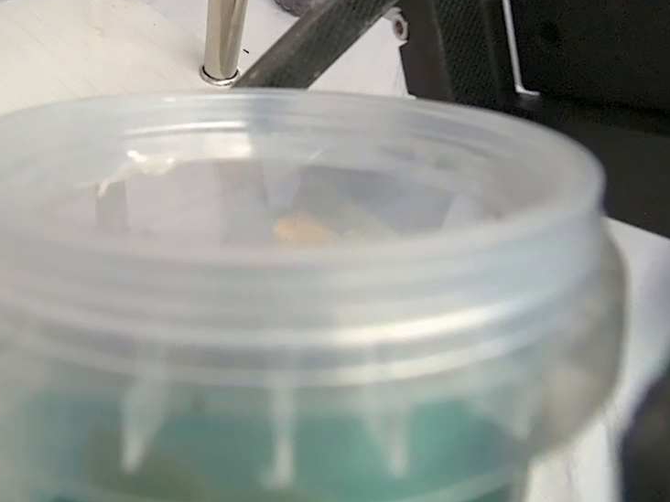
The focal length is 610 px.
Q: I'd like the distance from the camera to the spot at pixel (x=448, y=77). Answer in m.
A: About 0.141 meters.
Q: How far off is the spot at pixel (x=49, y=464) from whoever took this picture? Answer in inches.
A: The depth is 2.0 inches.
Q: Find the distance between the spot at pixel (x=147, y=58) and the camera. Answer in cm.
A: The camera is 44.6 centimeters from the spot at pixel (x=147, y=58).
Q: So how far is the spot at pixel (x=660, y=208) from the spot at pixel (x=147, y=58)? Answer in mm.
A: I get 401 millimeters.
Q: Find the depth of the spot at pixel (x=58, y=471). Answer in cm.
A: The camera is 5.0 centimeters from the spot at pixel (x=58, y=471).
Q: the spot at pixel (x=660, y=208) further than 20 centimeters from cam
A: no
